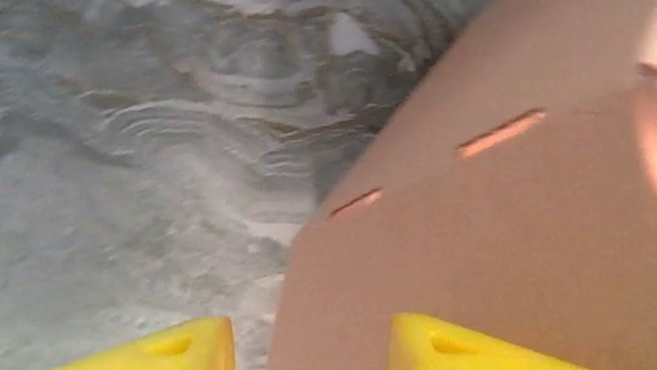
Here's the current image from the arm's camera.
[request] From the wrist camera view, how far is the paper box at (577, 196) from the fingertips in inches? Round it.
[reply] 2
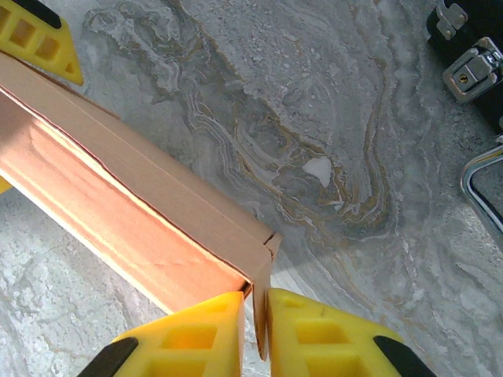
[request] From the wrist camera view, how far is the black case at (458, 23) from the fingertips in inches? Round it.
[reply] 8
